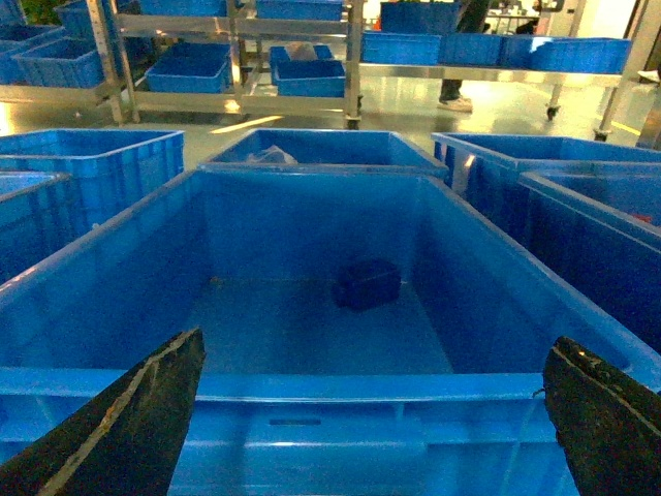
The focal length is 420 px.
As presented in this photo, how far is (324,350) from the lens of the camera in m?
0.455

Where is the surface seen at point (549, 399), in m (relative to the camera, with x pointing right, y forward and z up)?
(0.051, 0.100, -0.034)

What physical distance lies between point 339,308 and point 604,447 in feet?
1.484

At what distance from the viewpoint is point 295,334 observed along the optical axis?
0.482 metres

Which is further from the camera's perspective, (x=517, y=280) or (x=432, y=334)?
(x=432, y=334)

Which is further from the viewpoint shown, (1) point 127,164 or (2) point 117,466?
(1) point 127,164

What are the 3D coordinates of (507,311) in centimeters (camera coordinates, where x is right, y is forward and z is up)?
(12.1, 30.1, -3.9)

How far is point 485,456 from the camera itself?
0.598ft

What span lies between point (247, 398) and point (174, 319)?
33.9cm

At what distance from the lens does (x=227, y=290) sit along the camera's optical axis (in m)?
0.565

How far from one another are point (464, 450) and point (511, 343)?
134 mm

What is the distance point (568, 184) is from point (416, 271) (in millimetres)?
246

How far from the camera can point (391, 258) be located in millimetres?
585

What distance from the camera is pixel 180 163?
971mm

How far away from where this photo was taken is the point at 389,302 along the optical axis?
21.32 inches

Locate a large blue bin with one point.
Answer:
[309,386]

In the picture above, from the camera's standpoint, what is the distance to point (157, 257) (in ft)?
1.335
